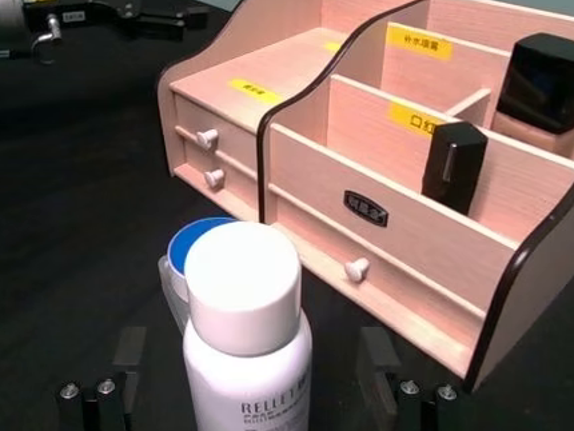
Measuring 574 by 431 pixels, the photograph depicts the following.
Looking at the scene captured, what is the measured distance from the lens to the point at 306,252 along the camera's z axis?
36.4cm

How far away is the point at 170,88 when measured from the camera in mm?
392

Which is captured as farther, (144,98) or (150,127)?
(144,98)

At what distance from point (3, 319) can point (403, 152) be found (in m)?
0.27

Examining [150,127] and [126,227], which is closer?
[126,227]

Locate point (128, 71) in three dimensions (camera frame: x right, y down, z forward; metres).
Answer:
(-0.189, -0.172, 0.602)

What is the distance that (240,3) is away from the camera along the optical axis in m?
0.41

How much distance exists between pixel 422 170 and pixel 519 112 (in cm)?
6.3

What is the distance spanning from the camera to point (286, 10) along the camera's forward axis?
0.44m

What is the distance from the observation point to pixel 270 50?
0.44 m

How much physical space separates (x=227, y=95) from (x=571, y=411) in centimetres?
27.7

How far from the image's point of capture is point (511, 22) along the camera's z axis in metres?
0.36

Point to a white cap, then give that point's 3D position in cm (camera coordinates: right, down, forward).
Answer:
[243,284], at (-1.3, 2.0, 15.1)

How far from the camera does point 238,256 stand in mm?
158

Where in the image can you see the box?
[367,164]

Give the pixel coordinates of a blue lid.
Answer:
(182, 252)

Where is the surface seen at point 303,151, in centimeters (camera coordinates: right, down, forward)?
(0.9, -3.9, 31.7)

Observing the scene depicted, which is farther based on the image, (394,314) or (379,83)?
(379,83)

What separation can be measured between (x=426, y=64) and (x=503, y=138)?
0.10m

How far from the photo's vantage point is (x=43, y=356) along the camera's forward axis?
0.983ft
